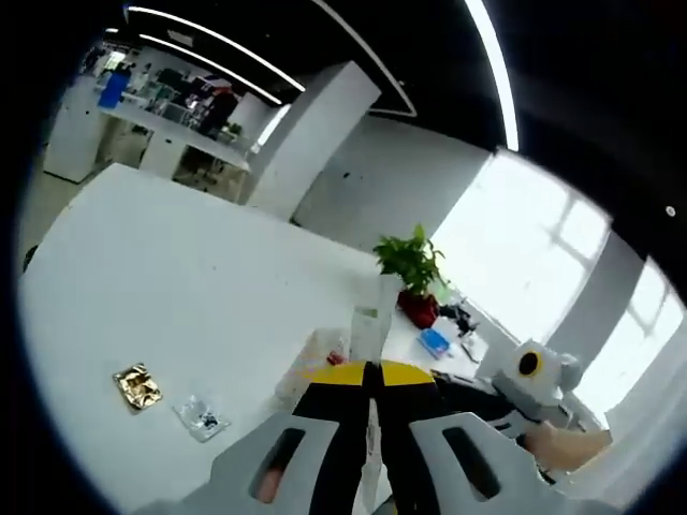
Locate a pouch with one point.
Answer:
(366, 333)

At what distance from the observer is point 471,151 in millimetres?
2294

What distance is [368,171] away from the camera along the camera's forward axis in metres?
2.986

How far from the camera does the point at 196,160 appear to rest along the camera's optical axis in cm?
221.9

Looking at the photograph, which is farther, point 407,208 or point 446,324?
point 407,208

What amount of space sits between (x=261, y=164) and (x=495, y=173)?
2751 millimetres

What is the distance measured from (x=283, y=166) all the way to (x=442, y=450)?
285.2 centimetres

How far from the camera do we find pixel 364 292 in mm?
1014

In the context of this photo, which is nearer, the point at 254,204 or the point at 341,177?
the point at 254,204

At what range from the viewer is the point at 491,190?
213.9cm

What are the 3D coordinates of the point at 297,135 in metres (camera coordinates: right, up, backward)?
(-0.790, 1.493, -2.246)

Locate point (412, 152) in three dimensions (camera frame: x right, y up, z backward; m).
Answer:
(0.614, 1.471, -2.699)

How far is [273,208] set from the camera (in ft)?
8.902

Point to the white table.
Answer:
[161, 279]

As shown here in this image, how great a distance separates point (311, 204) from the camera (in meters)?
3.407

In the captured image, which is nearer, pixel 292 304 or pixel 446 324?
pixel 292 304

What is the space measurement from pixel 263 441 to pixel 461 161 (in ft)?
9.467

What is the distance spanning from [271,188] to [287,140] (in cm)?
62.7

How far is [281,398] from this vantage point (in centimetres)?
28.4
